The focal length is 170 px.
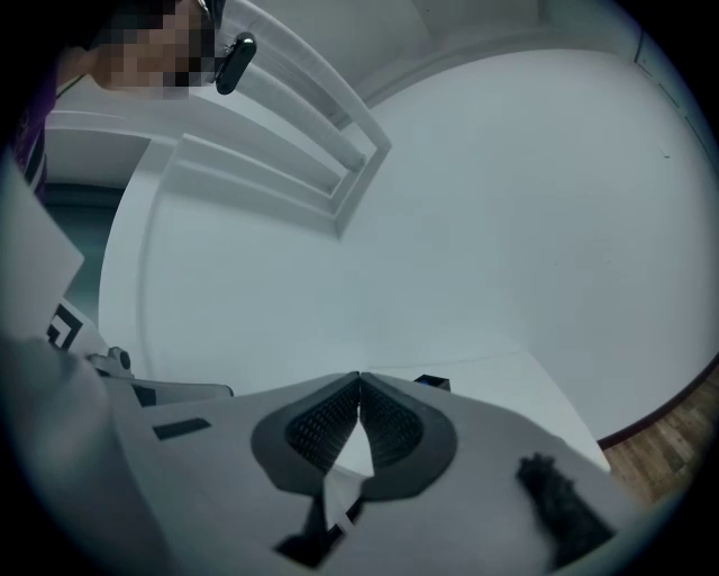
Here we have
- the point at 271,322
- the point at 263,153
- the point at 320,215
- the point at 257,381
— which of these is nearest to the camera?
the point at 257,381

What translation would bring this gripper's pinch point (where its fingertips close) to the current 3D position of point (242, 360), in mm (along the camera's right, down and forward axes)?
(-385, 191, 360)

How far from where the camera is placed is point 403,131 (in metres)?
0.825

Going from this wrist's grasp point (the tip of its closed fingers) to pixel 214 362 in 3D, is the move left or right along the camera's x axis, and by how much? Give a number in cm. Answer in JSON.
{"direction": "left", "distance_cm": 44.1}

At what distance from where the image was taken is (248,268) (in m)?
0.575

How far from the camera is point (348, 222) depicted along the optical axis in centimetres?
104.2

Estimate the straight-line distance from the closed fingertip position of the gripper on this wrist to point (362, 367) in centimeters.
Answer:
90.7

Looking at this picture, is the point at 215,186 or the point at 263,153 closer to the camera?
the point at 215,186

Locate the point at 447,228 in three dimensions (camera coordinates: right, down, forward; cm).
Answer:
(39.9, -26.6, 71.2)

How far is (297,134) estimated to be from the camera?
3.144 feet

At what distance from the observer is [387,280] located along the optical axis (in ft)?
2.901

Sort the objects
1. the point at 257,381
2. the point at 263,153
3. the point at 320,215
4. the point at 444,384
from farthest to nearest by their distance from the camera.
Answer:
the point at 320,215, the point at 263,153, the point at 257,381, the point at 444,384

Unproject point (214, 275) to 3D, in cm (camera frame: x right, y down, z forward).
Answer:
(-49.4, -3.9, 46.5)

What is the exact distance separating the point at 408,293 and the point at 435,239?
290 mm

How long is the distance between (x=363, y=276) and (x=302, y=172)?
0.774 meters

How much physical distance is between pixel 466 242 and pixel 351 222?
2.224ft

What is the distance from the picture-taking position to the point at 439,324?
2.384 ft

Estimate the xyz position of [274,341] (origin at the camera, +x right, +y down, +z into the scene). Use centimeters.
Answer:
(-32.4, 20.6, 58.1)

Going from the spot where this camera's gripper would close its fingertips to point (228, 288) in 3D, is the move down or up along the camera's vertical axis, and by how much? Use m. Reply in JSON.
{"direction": "up", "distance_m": 0.046}

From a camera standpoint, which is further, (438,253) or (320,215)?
(320,215)

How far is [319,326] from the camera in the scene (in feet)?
2.532

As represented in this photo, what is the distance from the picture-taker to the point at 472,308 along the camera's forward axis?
64.9 centimetres

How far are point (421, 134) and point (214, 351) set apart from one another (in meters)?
1.399

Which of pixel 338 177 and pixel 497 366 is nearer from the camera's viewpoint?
pixel 497 366

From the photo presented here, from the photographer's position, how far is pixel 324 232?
3.261ft

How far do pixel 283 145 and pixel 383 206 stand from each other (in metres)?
0.662

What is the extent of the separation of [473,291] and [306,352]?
75.8 centimetres
